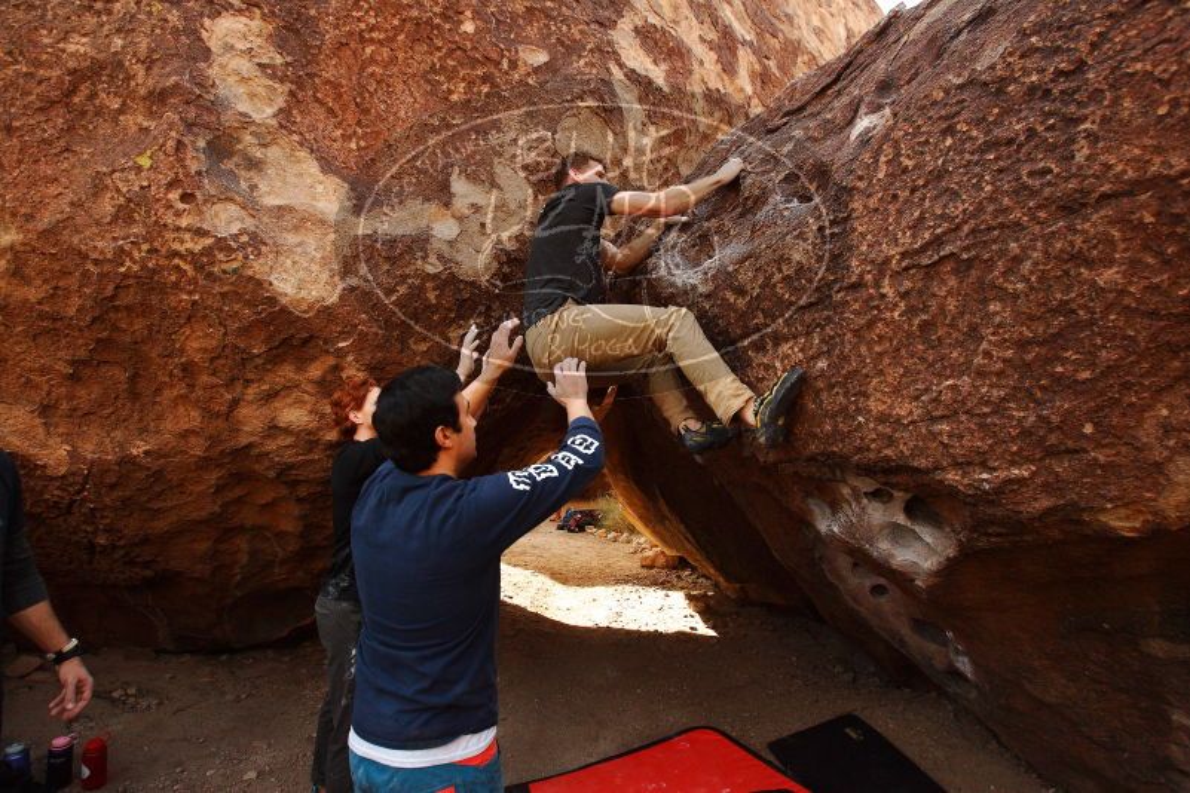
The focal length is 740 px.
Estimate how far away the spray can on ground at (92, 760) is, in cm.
279.3
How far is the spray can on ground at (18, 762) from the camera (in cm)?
269.3
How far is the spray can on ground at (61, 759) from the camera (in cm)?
276.6
